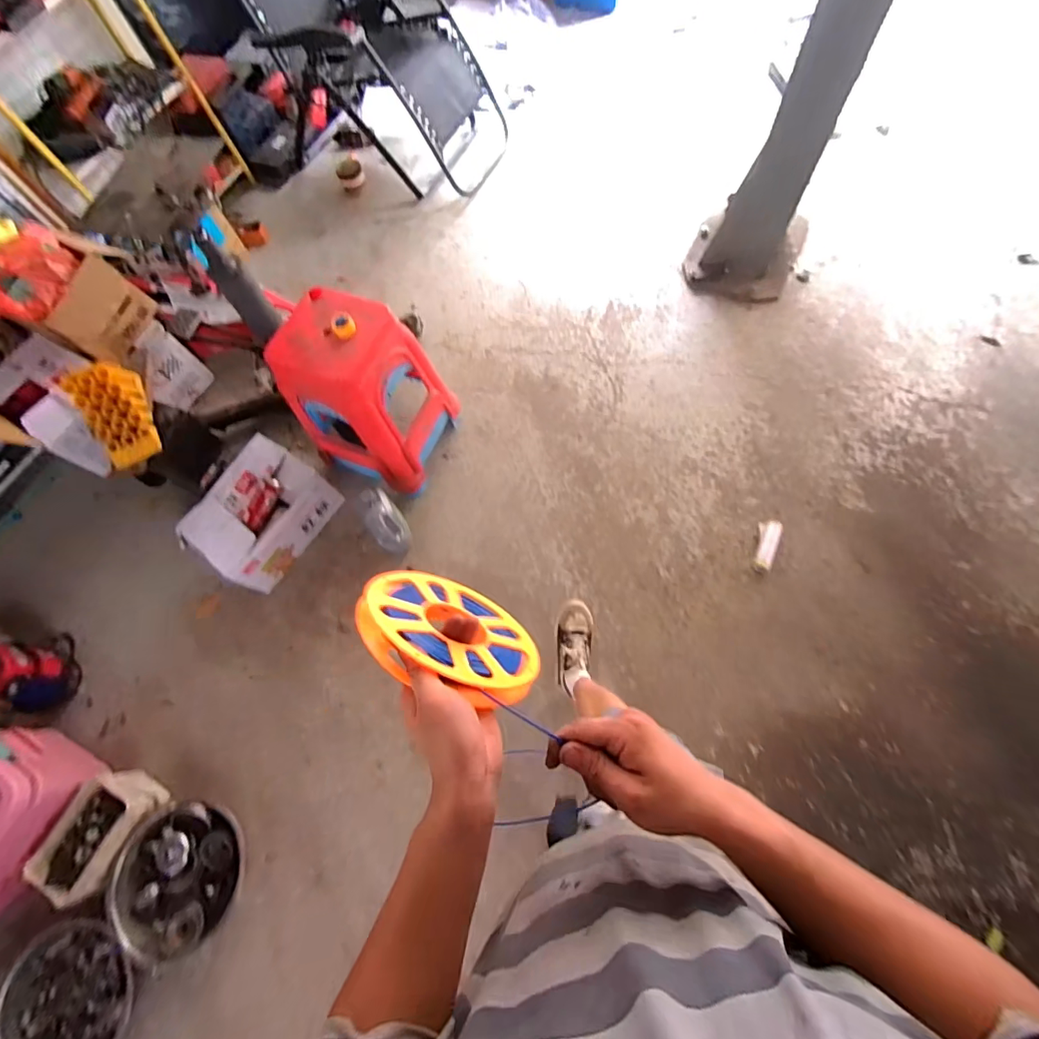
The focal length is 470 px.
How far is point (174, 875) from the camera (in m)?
1.19
